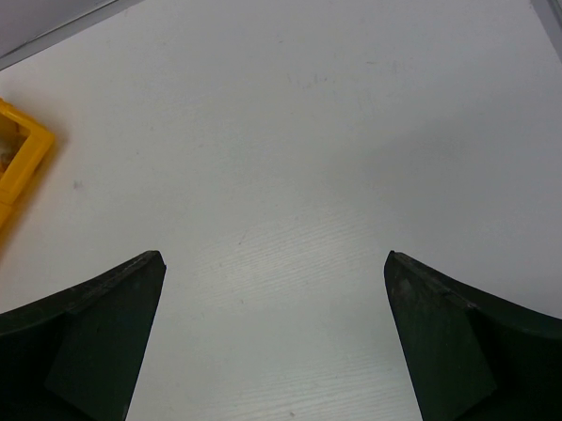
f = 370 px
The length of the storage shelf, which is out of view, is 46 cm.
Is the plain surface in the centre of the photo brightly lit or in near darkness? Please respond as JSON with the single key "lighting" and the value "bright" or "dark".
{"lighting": "bright"}
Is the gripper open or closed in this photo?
The gripper is open.
Taking 90 cm as the threshold, is the counter at (x=294, y=152) beyond it from the camera? Return a boolean.
False
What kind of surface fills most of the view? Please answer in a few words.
A plain, pale grey flat surface
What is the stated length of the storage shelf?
The stated length of the storage shelf is 46 cm.
Of point (x=1, y=133) and point (x=14, y=328), which lies nearer to the camera?
Point (x=14, y=328).
Point (x=131, y=188) — depth? Use cm.
49.9 cm.
